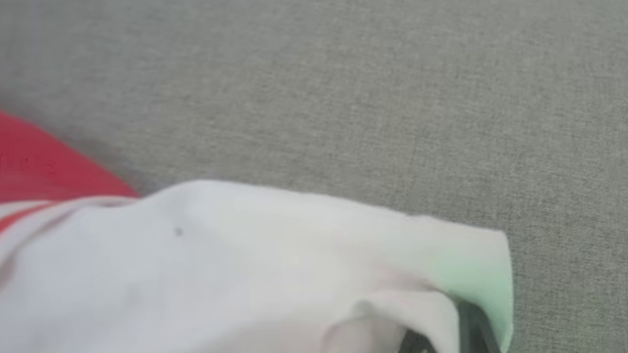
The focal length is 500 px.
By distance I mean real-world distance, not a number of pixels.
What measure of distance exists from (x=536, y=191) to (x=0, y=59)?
9.09 inches

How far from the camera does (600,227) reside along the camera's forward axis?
18.5 centimetres

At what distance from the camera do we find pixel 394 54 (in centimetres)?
23.9

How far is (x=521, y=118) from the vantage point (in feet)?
0.71

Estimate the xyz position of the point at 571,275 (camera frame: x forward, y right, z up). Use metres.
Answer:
(0.175, 0.098, -0.038)

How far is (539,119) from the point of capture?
0.21 m

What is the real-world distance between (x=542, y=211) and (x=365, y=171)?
7.4cm

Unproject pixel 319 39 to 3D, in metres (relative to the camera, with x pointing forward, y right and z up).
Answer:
(0.246, 0.003, 0.063)

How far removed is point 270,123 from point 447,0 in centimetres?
11.8

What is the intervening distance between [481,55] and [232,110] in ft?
0.38

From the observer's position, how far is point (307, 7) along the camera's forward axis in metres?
0.26

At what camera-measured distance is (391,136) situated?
0.21 metres

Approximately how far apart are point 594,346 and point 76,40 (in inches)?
9.86

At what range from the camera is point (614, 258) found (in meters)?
0.18

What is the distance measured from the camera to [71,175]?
17.7 cm

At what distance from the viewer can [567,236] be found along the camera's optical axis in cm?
18.3

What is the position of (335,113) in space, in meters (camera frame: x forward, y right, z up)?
(0.221, 0.010, 0.027)

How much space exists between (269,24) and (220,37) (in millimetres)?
23
